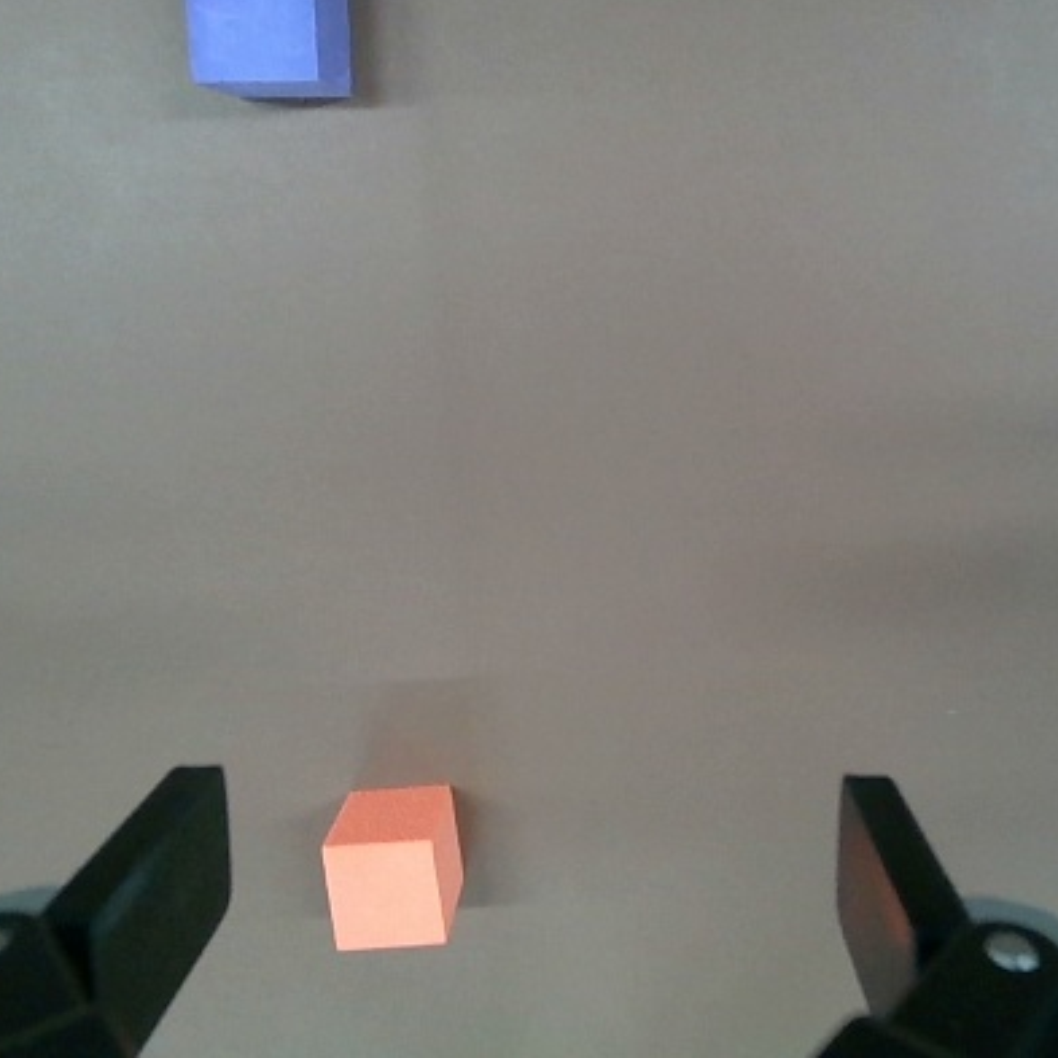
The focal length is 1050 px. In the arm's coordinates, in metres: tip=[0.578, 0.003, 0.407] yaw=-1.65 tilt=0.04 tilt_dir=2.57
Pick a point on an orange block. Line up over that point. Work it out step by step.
Orange block: at (394, 849)
Going straight down, the gripper lands at: (599, 411)
Offset right in the image ≈ -0.112 m
Offset up in the image ≈ -0.230 m
Image right, in the arm's axes = (cos(yaw), sin(yaw)) = (cos(-1.65), sin(-1.65)) = (-0.079, -0.997)
Image up, in the arm's axes = (-sin(yaw), cos(yaw)) = (0.997, -0.079)
Move = offset right × image right + offset up × image up = -0.112 × (-0.079, -0.997) + (-0.230) × (0.997, -0.079) = (-0.220, 0.130) m
Goal = tip + move = (0.578, 0.003) + (-0.220, 0.130) = (0.358, 0.133) m
Distance to move = √((-0.220)² + 0.130²) = 0.256 m
Lined up to begin with (within 0.02 m)? 0.256 ≥ 0.02, so no
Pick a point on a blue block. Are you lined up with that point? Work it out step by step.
Blue block: at (267, 6)
Going straight down, the gripper lands at: (599, 411)
Offset right in the image ≈ -0.149 m
Offset up in the image ≈ 0.200 m
Image right, in the arm's axes = (cos(yaw), sin(yaw)) = (cos(-1.65), sin(-1.65)) = (-0.079, -0.997)
Image up, in the arm's axes = (-sin(yaw), cos(yaw)) = (0.997, -0.079)
Move = offset right × image right + offset up × image up = -0.149 × (-0.079, -0.997) + 0.200 × (0.997, -0.079) = (0.211, 0.133) m
Goal = tip + move = (0.578, 0.003) + (0.211, 0.133) = (0.789, 0.136) m
Distance to move = √(0.211² + 0.133²) = 0.249 m
Lined up (within 0.02 m)? 0.249 ≥ 0.02, so no
